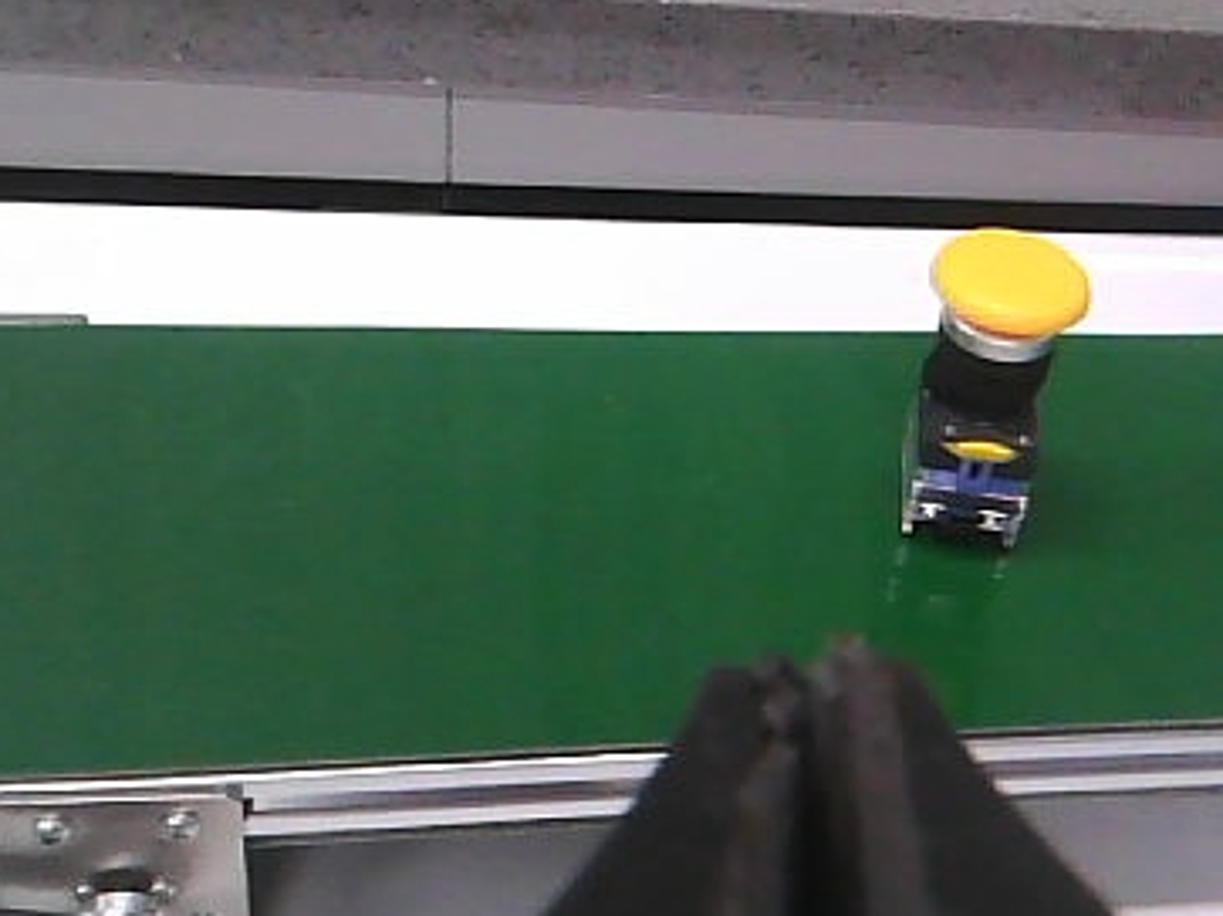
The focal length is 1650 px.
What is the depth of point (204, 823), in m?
0.34
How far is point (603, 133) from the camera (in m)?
0.63
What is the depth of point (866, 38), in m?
0.60
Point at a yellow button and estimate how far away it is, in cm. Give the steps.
Pixel: (1008, 282)
Edges: (937, 283), (1089, 283)
Apparent span = 1089 - 937 = 152 px
Physical span ≈ 3.5 cm
Depth = focal length · physical span / apparent span = 1650 · 3.5 / 152 = 38.0 cm
